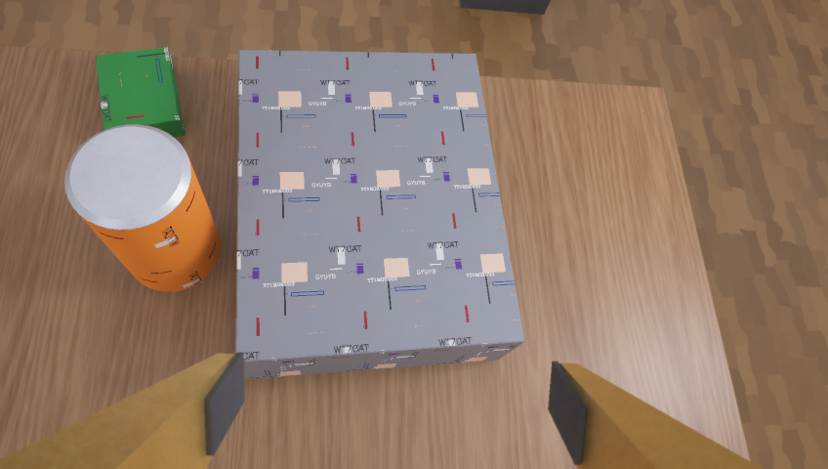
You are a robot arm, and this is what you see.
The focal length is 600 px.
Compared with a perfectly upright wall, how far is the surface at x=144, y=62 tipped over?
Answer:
About 90 degrees
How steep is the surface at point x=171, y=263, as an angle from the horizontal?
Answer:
About 90 degrees
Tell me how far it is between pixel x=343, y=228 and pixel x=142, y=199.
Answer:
About 12.5 centimeters
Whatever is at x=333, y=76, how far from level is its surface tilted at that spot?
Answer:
About 0 degrees
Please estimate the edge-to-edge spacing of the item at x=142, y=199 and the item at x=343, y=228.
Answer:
About 1.9 centimeters
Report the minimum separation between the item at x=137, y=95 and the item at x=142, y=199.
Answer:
About 6.3 centimeters
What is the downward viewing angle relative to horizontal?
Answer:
About 66 degrees
